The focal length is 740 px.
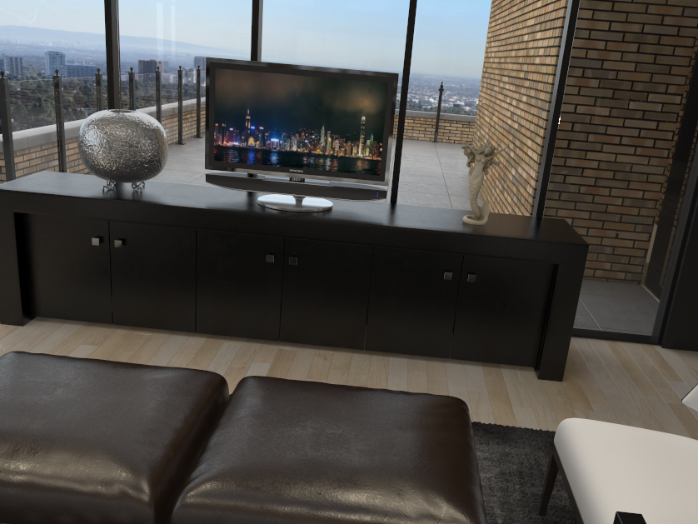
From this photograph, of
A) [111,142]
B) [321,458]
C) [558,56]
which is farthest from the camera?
[558,56]

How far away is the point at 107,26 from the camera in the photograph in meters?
4.27

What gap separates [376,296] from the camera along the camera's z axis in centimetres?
387

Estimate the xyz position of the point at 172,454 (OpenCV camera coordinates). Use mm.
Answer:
(-493, 537, 2017)

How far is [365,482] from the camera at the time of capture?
6.19ft

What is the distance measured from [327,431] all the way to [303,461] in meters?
0.19

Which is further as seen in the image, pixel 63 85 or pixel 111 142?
pixel 63 85

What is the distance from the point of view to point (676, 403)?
3665 millimetres

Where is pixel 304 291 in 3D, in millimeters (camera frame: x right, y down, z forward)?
(-236, 156, 3894)

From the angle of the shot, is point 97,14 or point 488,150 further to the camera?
point 97,14

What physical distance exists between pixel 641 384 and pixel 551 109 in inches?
63.2

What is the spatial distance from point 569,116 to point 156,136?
2278 mm

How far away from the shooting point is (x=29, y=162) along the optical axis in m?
4.56

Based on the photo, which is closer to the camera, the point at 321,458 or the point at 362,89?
the point at 321,458

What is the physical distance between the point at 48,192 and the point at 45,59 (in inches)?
41.0

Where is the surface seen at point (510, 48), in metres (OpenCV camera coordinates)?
(0.89, -1.17, 4.18)

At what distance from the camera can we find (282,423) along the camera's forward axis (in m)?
2.15

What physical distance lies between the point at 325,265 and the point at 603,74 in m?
1.88

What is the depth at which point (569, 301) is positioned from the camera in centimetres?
370

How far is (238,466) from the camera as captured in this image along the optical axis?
6.30 ft

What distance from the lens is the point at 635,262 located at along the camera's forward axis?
4.42 meters

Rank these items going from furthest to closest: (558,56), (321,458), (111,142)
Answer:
1. (558,56)
2. (111,142)
3. (321,458)

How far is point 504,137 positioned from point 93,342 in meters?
2.55
